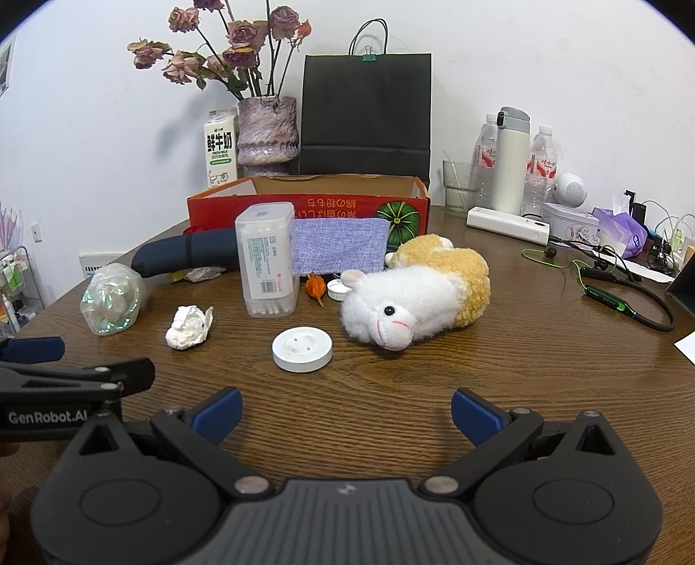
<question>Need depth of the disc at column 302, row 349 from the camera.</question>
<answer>Roughly 0.213 metres from the viewpoint.</answer>
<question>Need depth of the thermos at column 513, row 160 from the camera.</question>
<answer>Roughly 0.491 metres from the viewpoint.</answer>
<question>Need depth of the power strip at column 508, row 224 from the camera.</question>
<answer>Roughly 0.485 metres from the viewpoint.</answer>
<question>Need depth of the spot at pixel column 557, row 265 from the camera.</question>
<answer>Roughly 0.393 metres from the viewpoint.</answer>
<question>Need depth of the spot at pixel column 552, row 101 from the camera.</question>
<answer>Roughly 0.516 metres from the viewpoint.</answer>
